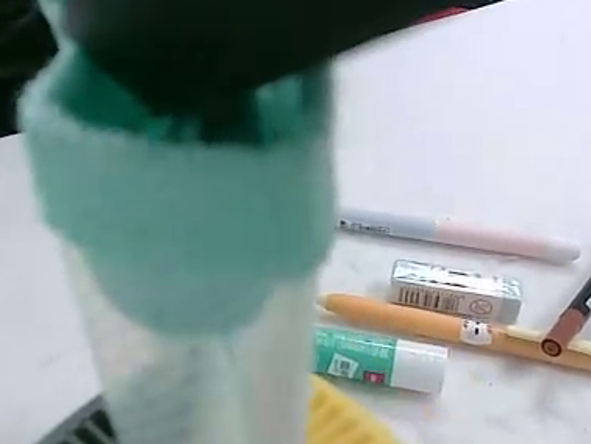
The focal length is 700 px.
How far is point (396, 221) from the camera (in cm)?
38.2
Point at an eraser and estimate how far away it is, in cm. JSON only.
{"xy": [457, 290], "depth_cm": 32.8}
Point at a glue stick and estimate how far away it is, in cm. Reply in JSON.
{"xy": [380, 360], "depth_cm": 29.6}
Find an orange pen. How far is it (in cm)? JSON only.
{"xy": [482, 336], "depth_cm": 31.7}
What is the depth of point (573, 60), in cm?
54.7
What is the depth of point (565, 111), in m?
0.484
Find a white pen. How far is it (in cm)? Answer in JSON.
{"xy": [458, 238], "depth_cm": 37.0}
